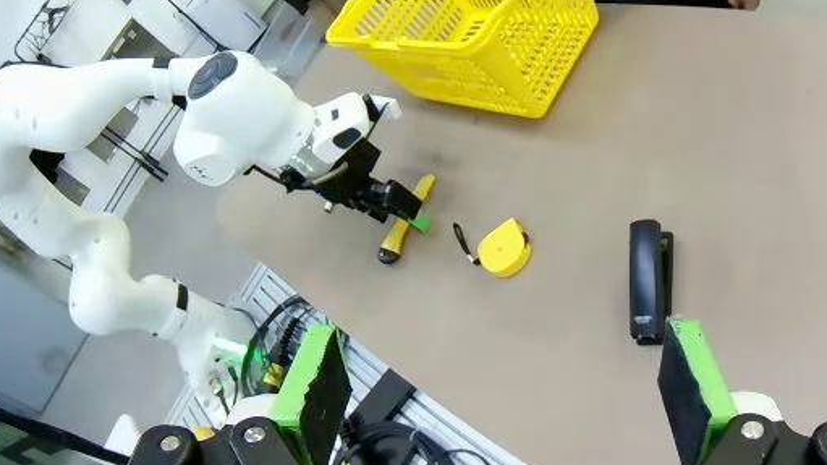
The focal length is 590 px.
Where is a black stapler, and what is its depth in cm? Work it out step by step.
Position in the image: (649, 277)
Opposite edges: (651, 219), (651, 344)
Span in pixels = 344 - 219 = 125 px
Real span ~ 11.9 cm
Depth = focal length * real span / span in pixels = 590 * 11.9 / 125 = 56.2 cm
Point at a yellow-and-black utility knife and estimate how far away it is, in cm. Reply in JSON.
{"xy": [402, 227], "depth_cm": 79.4}
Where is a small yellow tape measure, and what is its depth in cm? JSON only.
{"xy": [502, 247], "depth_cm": 67.2}
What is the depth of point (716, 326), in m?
0.509
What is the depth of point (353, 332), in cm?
74.8
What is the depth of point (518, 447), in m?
0.540
